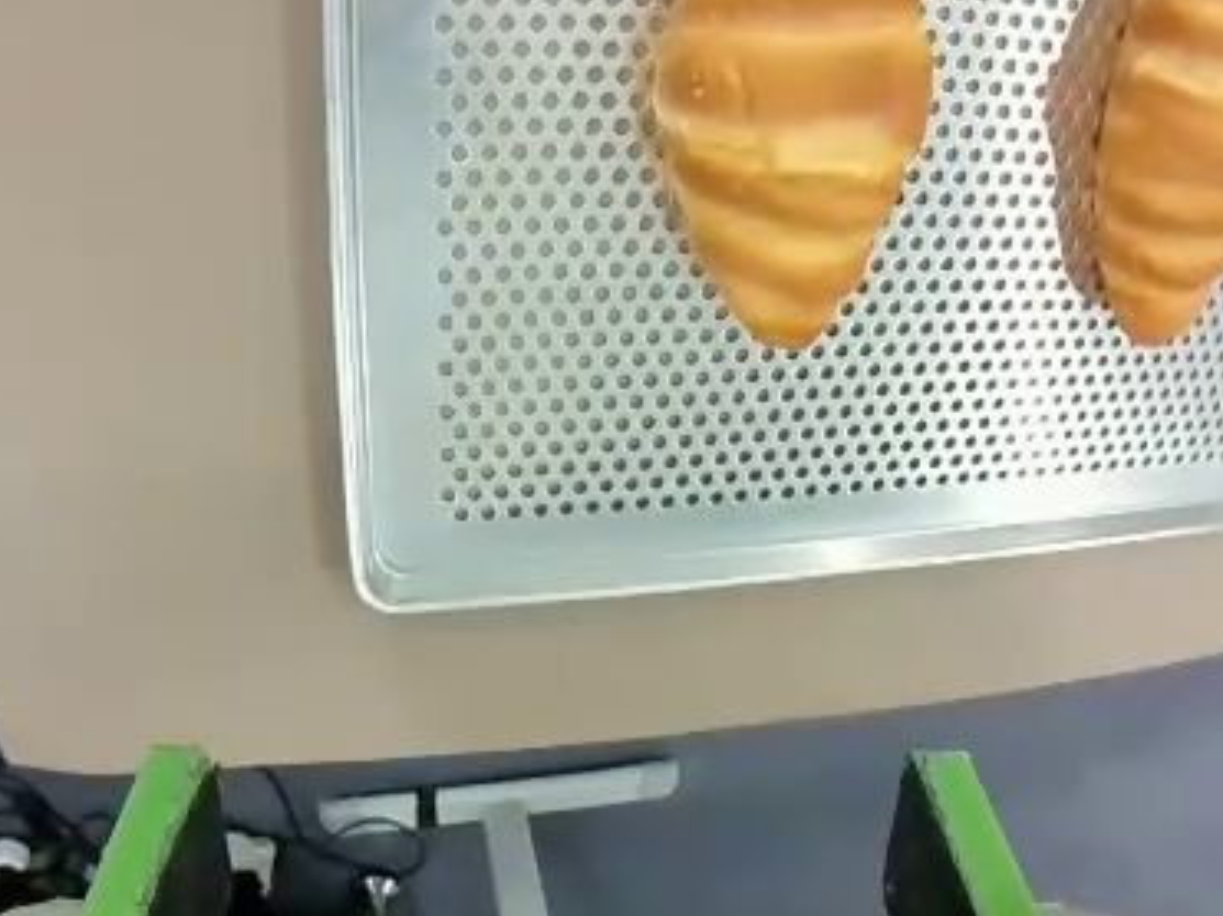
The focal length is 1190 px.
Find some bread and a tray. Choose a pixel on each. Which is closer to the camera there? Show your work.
Bread: pixel (796, 51), depth ≈ 27.0 cm
Tray: pixel (568, 429), depth ≈ 35.8 cm
Compare the depths: 27.0 < 35.8
Answer: bread
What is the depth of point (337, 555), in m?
0.366
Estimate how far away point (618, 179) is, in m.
0.324
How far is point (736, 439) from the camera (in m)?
0.370
